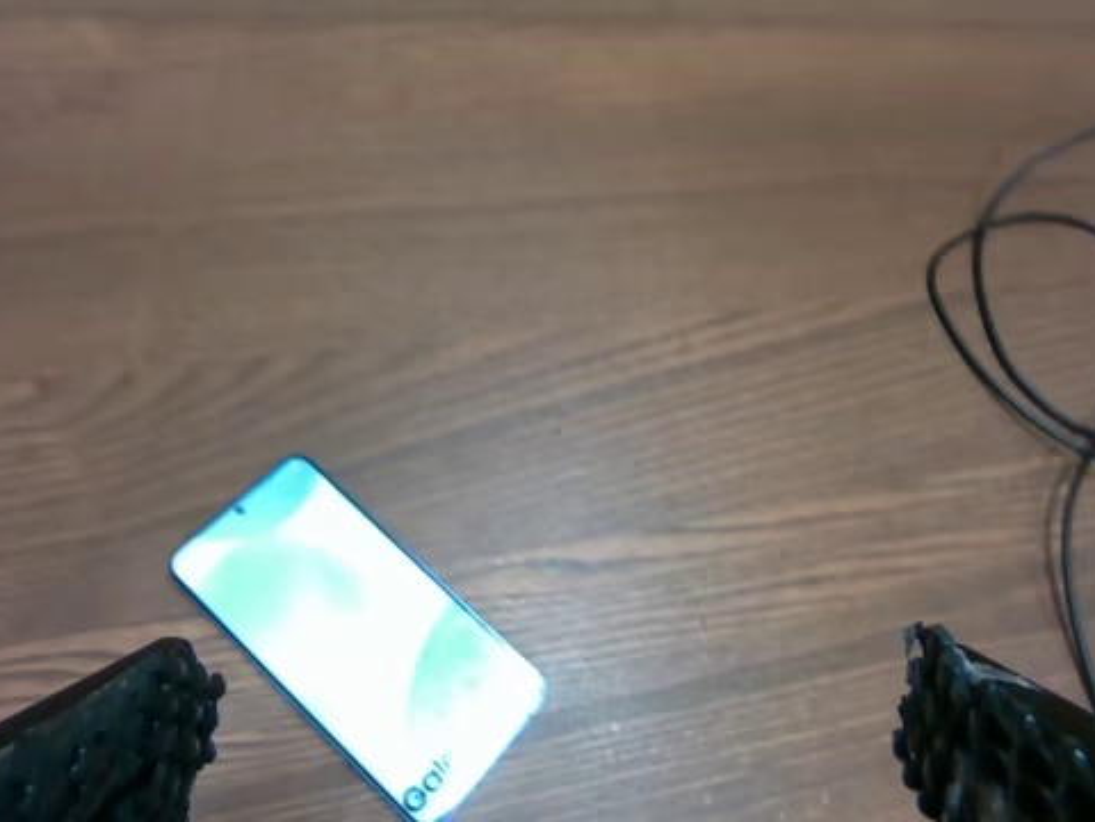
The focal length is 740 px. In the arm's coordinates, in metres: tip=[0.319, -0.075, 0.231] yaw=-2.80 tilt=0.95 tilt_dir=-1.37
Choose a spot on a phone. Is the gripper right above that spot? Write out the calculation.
Phone: pixel (395, 670)
Where the gripper would land: (445, 755)
Gap right in the image ≈ -0.023 m
Gap up in the image ≈ 0.031 m
Image right, in the arm's axes = (cos(yaw), sin(yaw)) = (cos(-2.80), sin(-2.80)) = (-0.942, -0.335)
Image up, in the arm's axes = (-sin(yaw), cos(yaw)) = (0.335, -0.942)
Move = gap right × image right + gap up × image up = -0.023 × (-0.942, -0.335) + 0.031 × (0.335, -0.942) = (0.032, -0.021) m
Target = tip + move = (0.319, -0.075) + (0.032, -0.021) = (0.351, -0.096) m
Length of the move = √(0.032² + (-0.021)²) = 0.038 m
Lined up (within 0.02 m)? 0.038 ≥ 0.02, so no
